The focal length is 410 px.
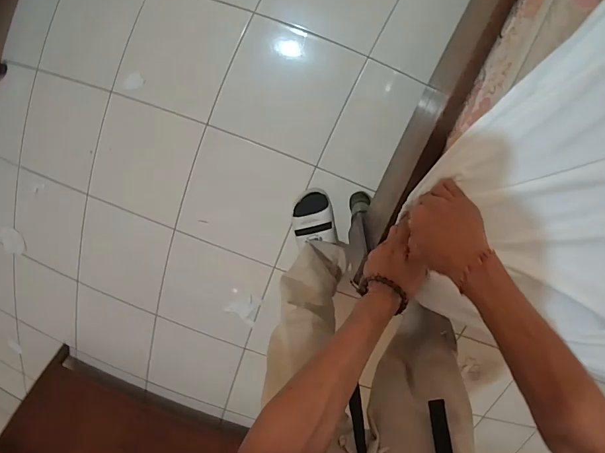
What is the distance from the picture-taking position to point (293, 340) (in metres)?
0.588

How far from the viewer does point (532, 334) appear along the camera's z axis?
1.052 feet

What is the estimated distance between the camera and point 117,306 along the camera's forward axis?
1210 mm

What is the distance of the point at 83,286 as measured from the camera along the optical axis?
119.4cm

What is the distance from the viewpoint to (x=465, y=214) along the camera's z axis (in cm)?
41.8

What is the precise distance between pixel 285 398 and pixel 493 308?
8.55 inches

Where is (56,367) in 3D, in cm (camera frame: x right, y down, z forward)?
(-94.8, 47.5, 126.1)

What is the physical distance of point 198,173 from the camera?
3.379 ft

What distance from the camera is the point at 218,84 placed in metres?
0.952

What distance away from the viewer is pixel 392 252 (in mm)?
509

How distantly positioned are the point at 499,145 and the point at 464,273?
16.7 centimetres

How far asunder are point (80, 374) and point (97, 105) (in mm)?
937

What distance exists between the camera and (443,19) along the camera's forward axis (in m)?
0.780

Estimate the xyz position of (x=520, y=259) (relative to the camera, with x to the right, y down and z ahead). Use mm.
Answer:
(273, 38, 463)

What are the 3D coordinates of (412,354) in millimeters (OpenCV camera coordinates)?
(192, 227, 680)
